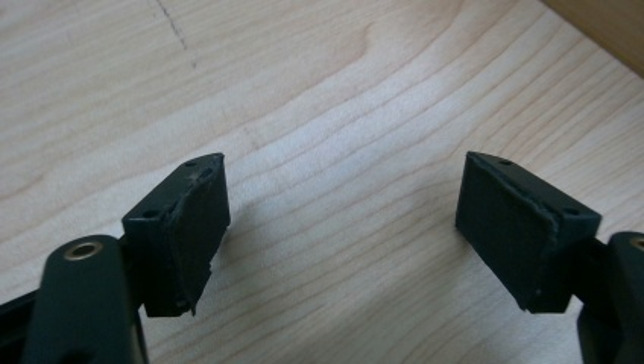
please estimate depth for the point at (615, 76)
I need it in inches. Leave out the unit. 4.9
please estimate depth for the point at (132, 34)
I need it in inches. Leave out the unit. 5.4
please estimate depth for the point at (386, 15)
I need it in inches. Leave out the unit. 5.5
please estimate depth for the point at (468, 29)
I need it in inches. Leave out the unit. 5.4
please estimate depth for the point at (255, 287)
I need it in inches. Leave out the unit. 3.8
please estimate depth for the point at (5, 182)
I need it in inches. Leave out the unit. 4.4
